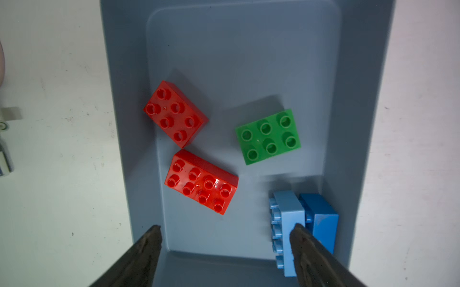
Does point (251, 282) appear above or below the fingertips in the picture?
Below.
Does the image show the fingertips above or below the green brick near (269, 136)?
Below.
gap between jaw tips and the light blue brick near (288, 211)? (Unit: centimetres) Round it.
6 centimetres.
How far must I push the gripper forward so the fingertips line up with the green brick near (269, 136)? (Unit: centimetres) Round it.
6 centimetres.
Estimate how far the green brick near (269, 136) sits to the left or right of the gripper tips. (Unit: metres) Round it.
Right 0.03 metres.
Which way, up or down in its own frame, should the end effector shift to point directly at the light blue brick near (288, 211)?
Down.
